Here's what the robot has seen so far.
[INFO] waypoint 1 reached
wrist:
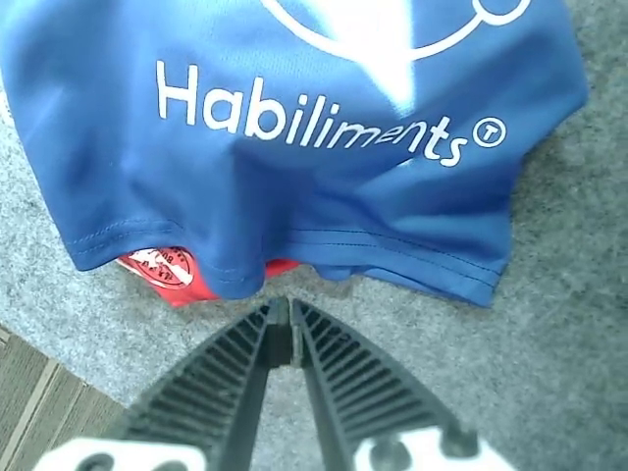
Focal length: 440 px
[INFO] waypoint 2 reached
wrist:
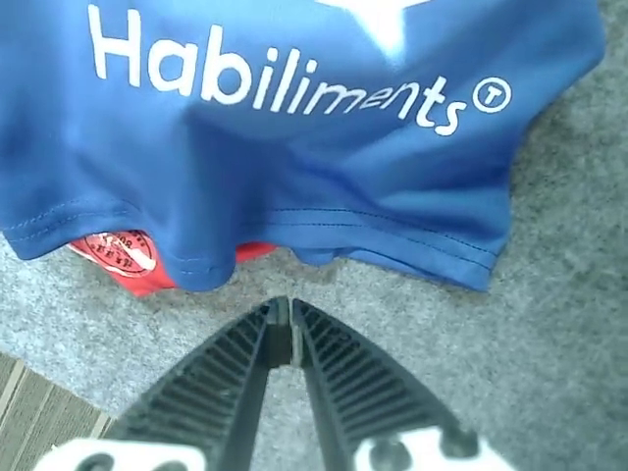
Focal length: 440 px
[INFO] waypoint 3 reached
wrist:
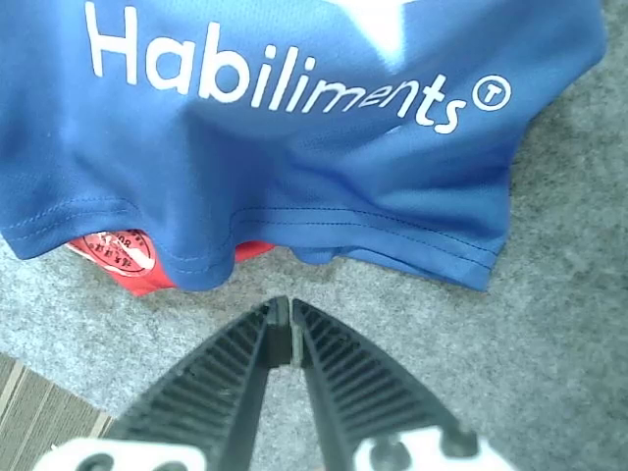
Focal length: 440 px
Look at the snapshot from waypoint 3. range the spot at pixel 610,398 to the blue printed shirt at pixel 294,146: 0.187 meters.
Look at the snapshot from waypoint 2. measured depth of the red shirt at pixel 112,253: 0.200 meters.
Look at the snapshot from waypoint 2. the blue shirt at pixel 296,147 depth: 0.164 meters.
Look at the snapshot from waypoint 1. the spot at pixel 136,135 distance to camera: 0.181 meters.
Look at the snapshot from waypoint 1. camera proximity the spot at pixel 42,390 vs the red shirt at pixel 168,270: The red shirt at pixel 168,270.
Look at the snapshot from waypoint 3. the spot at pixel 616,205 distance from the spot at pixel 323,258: 0.129 meters.
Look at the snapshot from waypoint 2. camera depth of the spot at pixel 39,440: 1.102 meters.
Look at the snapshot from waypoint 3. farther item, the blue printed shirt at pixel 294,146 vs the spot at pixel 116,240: The spot at pixel 116,240.
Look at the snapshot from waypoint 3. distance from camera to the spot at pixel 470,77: 0.156 meters.
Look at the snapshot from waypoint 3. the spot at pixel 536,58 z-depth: 0.150 meters.
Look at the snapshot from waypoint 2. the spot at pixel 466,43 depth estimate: 0.144 meters.
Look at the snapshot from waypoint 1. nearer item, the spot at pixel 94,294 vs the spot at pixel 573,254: The spot at pixel 573,254.
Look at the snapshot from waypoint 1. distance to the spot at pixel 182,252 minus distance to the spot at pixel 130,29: 0.066 meters.
